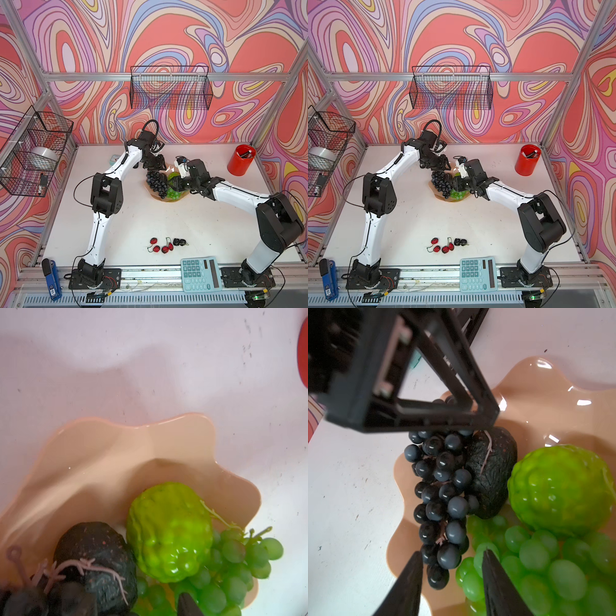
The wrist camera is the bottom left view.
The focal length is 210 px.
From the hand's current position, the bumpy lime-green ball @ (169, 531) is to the right.
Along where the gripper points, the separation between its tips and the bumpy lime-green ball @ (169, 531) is 6 centimeters.
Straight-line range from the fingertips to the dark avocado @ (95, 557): 5 centimeters.
